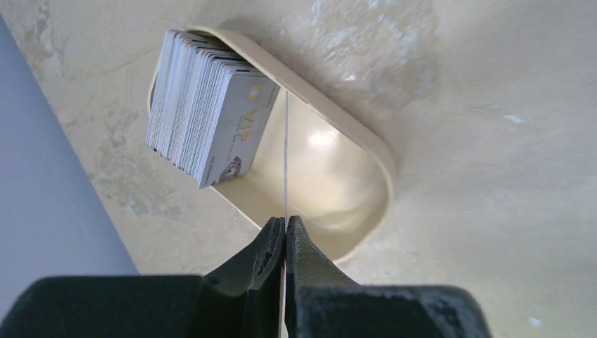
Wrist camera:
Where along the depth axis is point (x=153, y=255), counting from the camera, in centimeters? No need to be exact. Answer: 36
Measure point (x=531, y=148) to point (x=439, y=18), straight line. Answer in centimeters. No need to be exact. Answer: 10
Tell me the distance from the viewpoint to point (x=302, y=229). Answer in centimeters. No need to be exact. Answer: 12
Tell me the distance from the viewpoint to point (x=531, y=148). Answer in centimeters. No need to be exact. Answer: 18
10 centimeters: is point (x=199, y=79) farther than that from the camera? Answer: Yes.
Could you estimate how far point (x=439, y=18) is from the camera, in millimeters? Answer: 178
